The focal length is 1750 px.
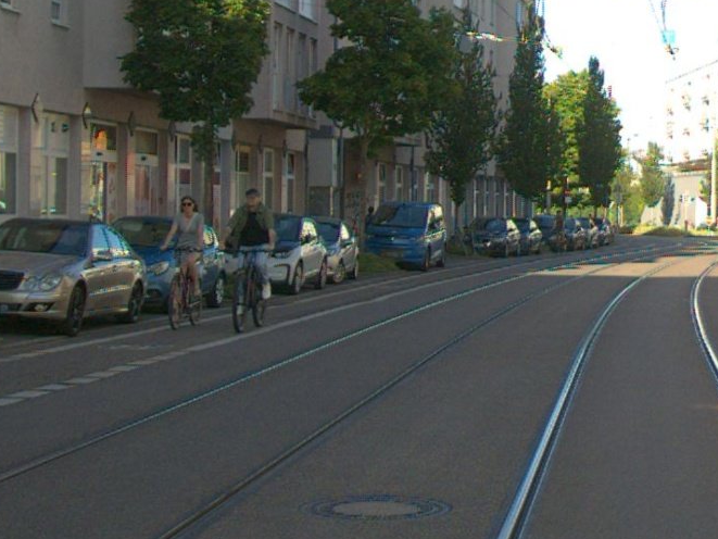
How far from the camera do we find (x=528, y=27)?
76.9 metres

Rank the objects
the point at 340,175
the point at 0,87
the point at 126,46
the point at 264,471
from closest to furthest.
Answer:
1. the point at 264,471
2. the point at 0,87
3. the point at 126,46
4. the point at 340,175

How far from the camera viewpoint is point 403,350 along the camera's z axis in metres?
19.7

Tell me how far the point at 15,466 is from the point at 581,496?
361 centimetres

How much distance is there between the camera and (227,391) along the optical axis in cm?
1551

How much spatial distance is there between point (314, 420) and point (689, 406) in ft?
10.1

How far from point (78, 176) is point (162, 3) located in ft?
12.8

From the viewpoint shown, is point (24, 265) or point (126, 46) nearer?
point (24, 265)

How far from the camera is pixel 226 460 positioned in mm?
11086

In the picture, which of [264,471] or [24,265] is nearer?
[264,471]

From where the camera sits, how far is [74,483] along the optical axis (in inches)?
408

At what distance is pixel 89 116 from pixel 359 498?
27279 millimetres

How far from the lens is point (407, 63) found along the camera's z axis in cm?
4735

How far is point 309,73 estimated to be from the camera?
5110 centimetres

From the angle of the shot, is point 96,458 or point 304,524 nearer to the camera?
point 304,524

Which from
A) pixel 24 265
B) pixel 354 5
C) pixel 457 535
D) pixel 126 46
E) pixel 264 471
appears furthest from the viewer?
pixel 354 5

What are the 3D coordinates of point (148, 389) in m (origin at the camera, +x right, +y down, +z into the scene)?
(-1.79, 0.99, 15.58)

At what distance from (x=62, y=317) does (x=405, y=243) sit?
92.2 feet

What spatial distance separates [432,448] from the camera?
1153cm

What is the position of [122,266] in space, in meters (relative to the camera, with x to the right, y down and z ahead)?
(-3.29, -0.05, 25.48)

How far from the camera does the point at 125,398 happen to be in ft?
49.2

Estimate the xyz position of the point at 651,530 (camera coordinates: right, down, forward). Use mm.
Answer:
(1437, 1237, 8612)

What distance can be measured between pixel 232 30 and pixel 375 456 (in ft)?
79.1
